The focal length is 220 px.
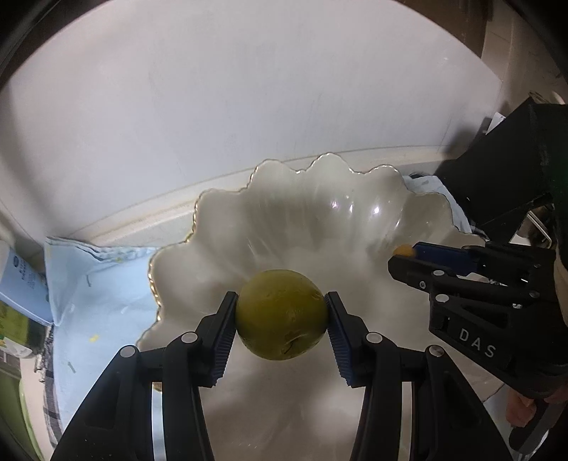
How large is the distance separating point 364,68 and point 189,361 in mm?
240

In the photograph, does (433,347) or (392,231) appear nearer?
(433,347)

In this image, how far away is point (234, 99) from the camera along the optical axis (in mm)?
138

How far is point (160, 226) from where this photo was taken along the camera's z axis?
191 millimetres

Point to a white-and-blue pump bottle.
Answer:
[21, 283]

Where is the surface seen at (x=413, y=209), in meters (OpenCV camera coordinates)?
(0.131, -0.032, 0.187)

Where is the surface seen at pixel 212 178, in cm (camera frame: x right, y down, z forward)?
(-6.5, -5.9, 19.2)

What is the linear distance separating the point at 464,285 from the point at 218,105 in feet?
0.647

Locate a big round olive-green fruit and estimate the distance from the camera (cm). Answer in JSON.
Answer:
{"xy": [280, 313], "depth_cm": 8.9}

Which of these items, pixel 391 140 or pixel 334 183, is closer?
pixel 334 183

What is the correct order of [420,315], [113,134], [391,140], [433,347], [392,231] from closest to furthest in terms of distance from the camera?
1. [433,347]
2. [113,134]
3. [420,315]
4. [392,231]
5. [391,140]

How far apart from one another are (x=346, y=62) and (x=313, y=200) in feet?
0.443

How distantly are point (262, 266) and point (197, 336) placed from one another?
0.391 feet

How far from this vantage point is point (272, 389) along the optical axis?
0.134m

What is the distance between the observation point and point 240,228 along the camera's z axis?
18.0 cm

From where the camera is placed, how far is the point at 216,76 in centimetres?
11.7

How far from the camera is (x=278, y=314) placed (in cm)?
8.9

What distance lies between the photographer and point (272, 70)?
12.7 cm

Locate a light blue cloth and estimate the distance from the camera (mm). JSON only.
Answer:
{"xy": [95, 283], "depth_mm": 172}

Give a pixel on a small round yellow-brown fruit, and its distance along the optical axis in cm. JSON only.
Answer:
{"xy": [404, 250], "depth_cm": 14.6}

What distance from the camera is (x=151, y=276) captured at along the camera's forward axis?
0.120 meters
